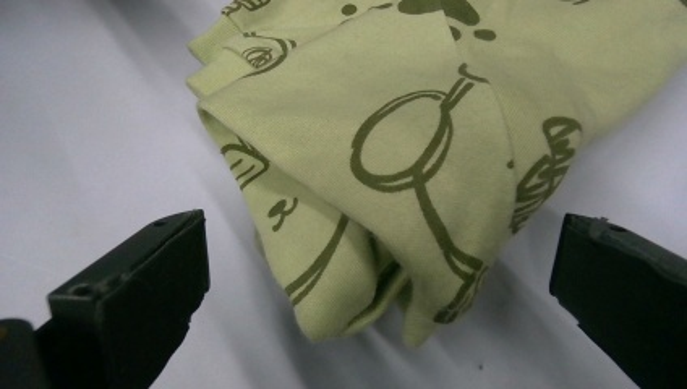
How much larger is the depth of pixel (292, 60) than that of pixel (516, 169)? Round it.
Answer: 0.03 metres
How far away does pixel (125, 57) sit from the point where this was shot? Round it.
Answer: 0.18 metres
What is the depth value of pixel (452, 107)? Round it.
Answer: 0.08 metres
